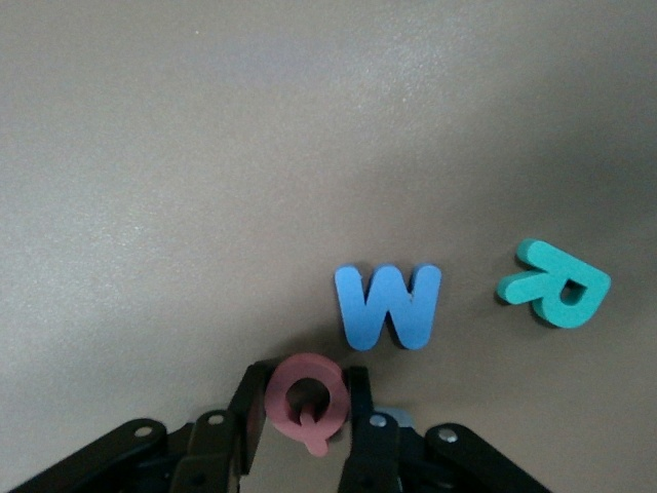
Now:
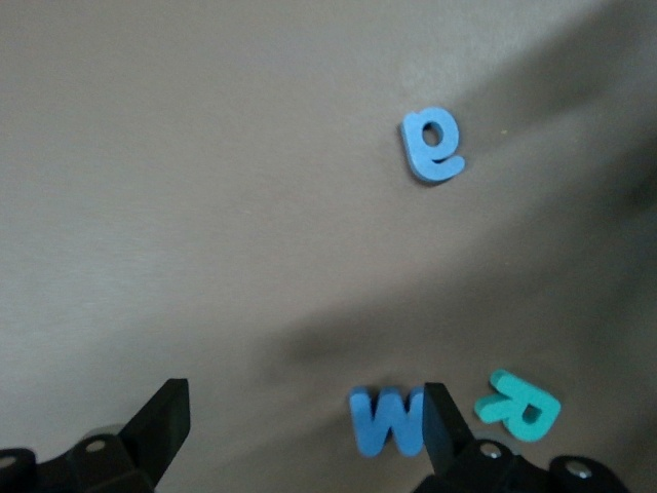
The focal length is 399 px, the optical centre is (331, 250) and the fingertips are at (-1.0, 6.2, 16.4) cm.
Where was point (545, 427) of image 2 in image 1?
[590, 309]
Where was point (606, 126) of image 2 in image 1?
out of view
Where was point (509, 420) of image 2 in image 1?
[543, 301]
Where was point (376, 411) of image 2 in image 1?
[370, 292]
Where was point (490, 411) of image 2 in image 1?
[518, 290]
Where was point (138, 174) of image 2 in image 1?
out of view
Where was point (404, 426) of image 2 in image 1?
[407, 310]
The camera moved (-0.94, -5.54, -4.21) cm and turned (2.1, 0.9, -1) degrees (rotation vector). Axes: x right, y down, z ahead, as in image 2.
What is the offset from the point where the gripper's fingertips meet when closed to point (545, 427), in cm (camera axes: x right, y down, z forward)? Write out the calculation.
Match in image 1: (590, 309)
Lens distortion: small
Without the rotation = (590, 309) rotated by (-2.1, -0.9, 1) degrees = (582, 328)
Shift in y = 328 − 427 = -99 px
Pixels from centre = 328 − 250 = 78 px
Depth = (focal length × move down − pixels from centre × move ahead) / shift = (399 × (-5.54) − 78 × (-4.21)) / (-99) = (-2210.46 − (-328.38)) / (-99) = -1882.08 / (-99) = 19.0 cm
Right of the camera = (x − centre x) × depth / focal length = (545 − 331) × 19.0 / 399 = 10.2 cm
Down from the camera = (y − centre y) × depth / focal length = (427 − 250) × 19.0 / 399 = 8.4 cm
Offset = (right, down, depth) − fingertips = (10.2, 8.4, 19.0) − (-1.0, 6.2, 16.4) = (11.2, 2.2, 2.6) cm
Would the fingertips close on that exact spot? no
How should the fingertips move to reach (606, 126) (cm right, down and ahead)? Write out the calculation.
Match in image 1: out of view, so can't triangulate
Depth ≈ 18.6 cm
Right of the camera ≈ 13.0 cm
Down from the camera ≈ -5.9 cm
Offset = (right, down, depth) − fingertips = (13.0, -5.9, 18.6) − (-1.0, 6.2, 16.4) = (14.0, -12.1, 2.2) cm
Would the fingertips close on that exact spot? no
